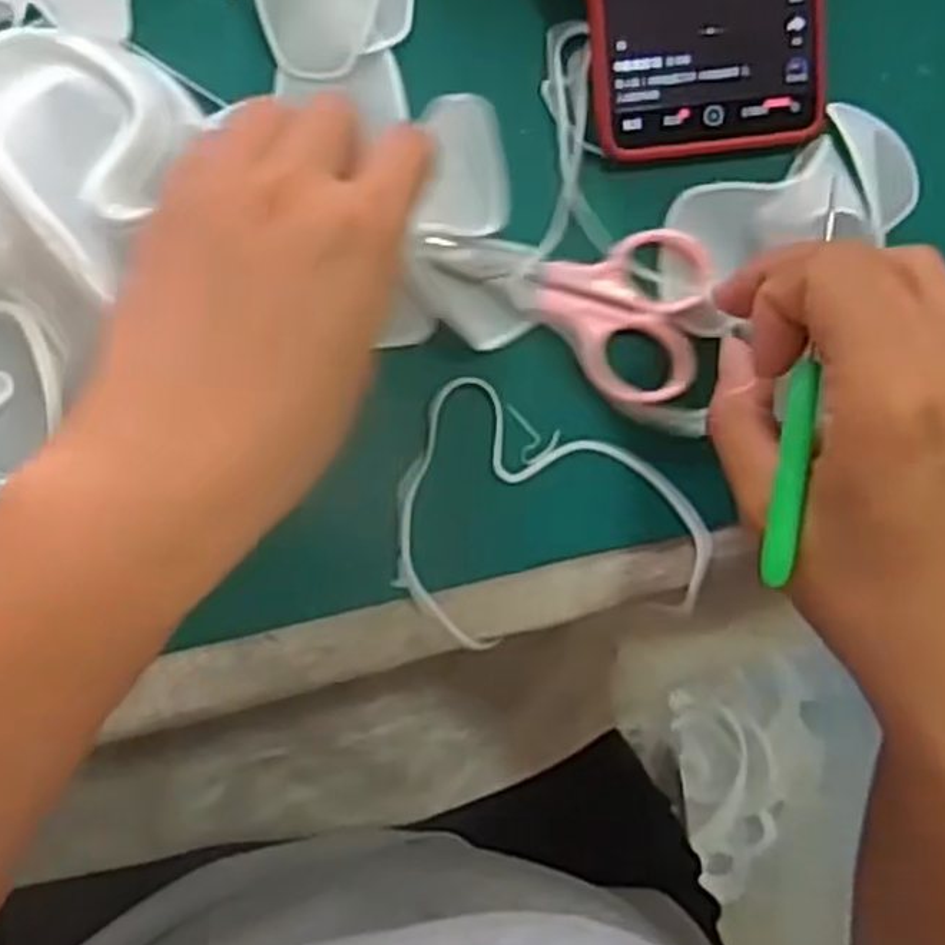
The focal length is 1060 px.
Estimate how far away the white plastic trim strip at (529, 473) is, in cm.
35.1
